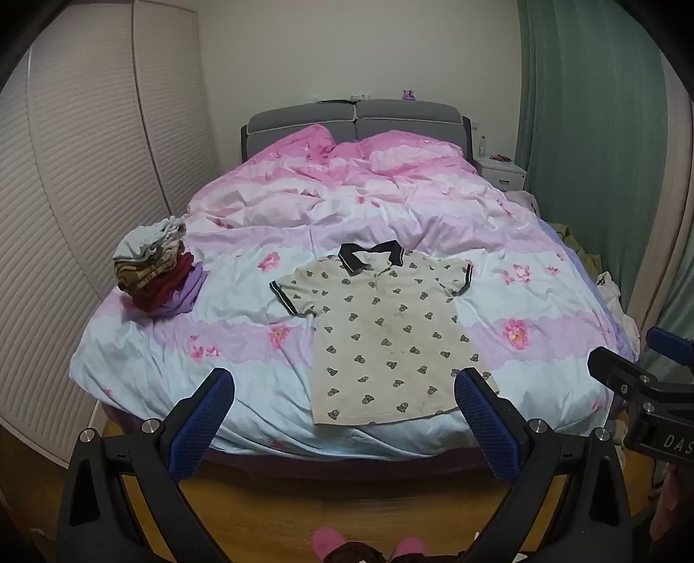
Check whether the distance from the camera to the surface at <294, 379> is below 90 centimeters. Reply YES or NO.

YES.

Find the distance between the surface at <286, 183> and the camera.

91.9 centimeters.

Which sits further from the lens, the surface at <141, 202> or the surface at <462, 110>?

The surface at <462, 110>.

Tell me if the surface at <225, 499> is farther away than the surface at <460, 331>. Reply YES or NO.

YES.

